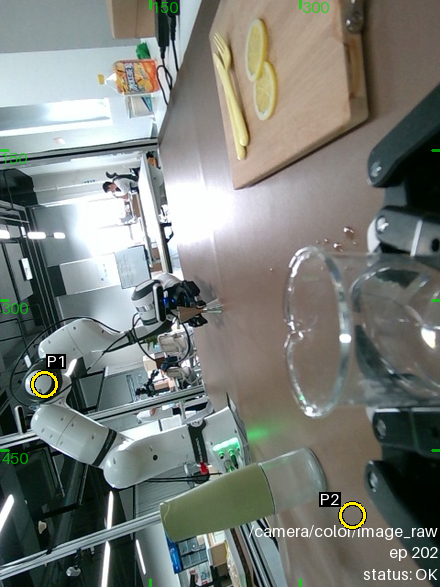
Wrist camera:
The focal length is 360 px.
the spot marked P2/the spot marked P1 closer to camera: spot marked P2
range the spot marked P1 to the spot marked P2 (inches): 32.6
